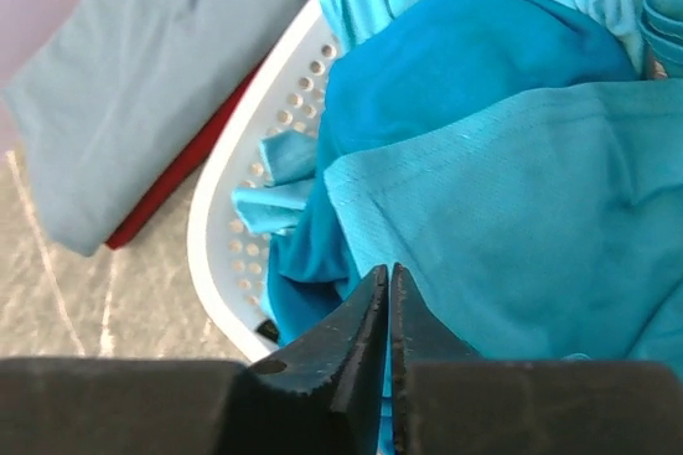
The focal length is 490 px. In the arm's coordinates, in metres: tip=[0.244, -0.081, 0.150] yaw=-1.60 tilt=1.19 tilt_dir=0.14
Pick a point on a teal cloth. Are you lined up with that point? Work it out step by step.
Teal cloth: at (599, 221)
Going straight down, the gripper lands at: (452, 301)
Gap right in the image: about 0.060 m
Gap up in the image: about 0.033 m
Image right, in the arm's axes = (cos(yaw), sin(yaw)) = (cos(-1.60), sin(-1.60)) = (-0.029, -1.000)
Image up, in the arm's axes = (-sin(yaw), cos(yaw)) = (1.000, -0.029)
Move = gap right * image right + gap up * image up = 0.060 * (-0.029, -1.000) + 0.033 * (1.000, -0.029) = (0.031, -0.061) m
Target = tip + move = (0.244, -0.081) + (0.031, -0.061) = (0.275, -0.142) m
Distance to move = sqrt(0.031^2 + (-0.061)^2) = 0.068 m
Lined up (within 0.02 m)? 0.068 >= 0.02, so no
